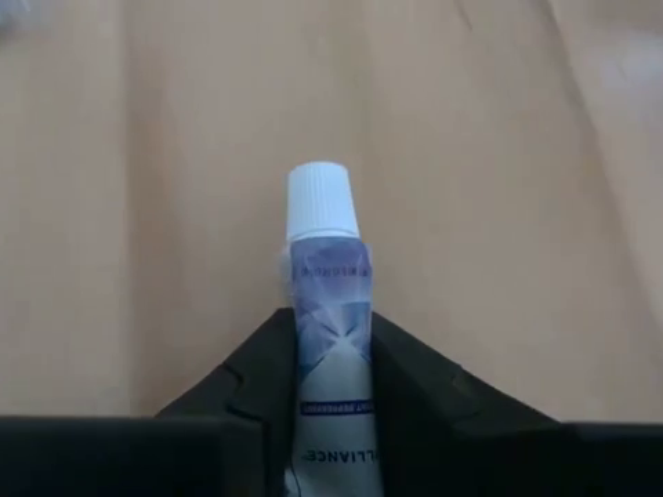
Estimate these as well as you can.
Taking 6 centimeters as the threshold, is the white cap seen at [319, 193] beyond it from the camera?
yes
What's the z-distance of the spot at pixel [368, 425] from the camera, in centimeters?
roughly 8.6 centimeters
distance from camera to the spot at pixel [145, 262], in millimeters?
roughly 102 millimeters
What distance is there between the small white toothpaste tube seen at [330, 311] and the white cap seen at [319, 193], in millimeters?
roughly 26 millimeters
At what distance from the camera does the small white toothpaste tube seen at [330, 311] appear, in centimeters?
roughly 8.8 centimeters
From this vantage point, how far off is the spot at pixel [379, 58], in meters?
roughly 0.129 meters
